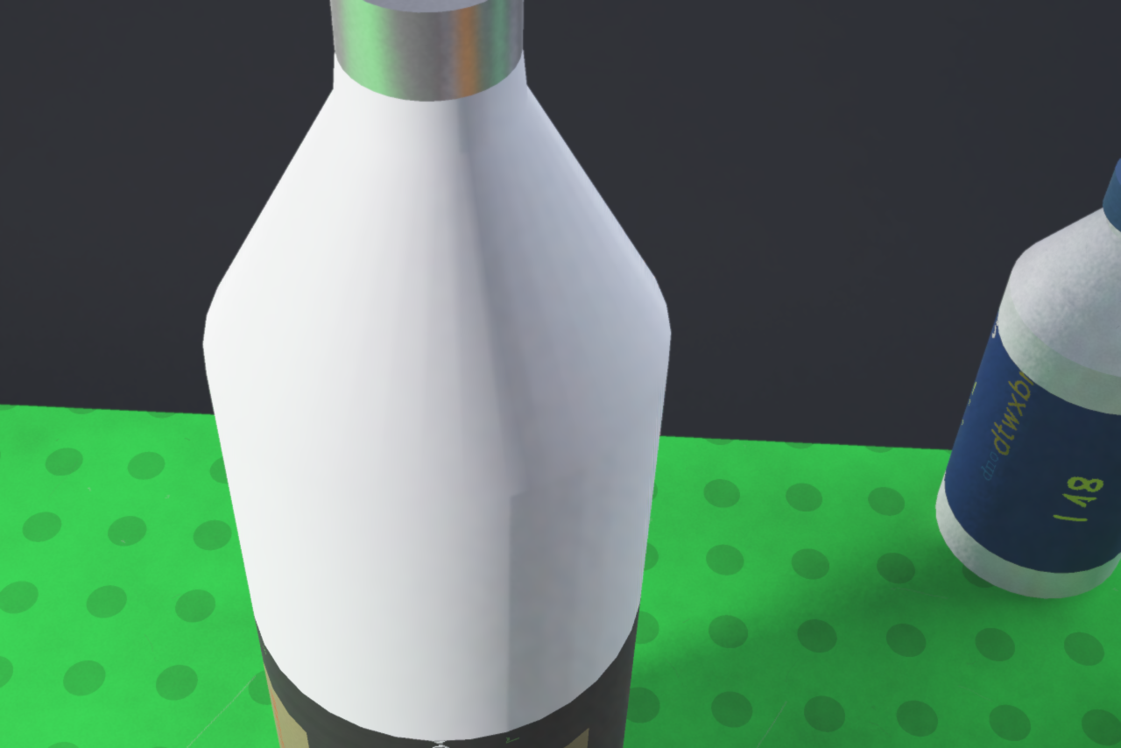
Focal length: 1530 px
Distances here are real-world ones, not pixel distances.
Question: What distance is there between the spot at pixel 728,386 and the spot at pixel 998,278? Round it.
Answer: About 36cm.

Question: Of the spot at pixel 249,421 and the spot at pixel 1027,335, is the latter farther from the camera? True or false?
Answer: True.

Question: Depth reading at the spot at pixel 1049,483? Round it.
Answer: About 50cm.

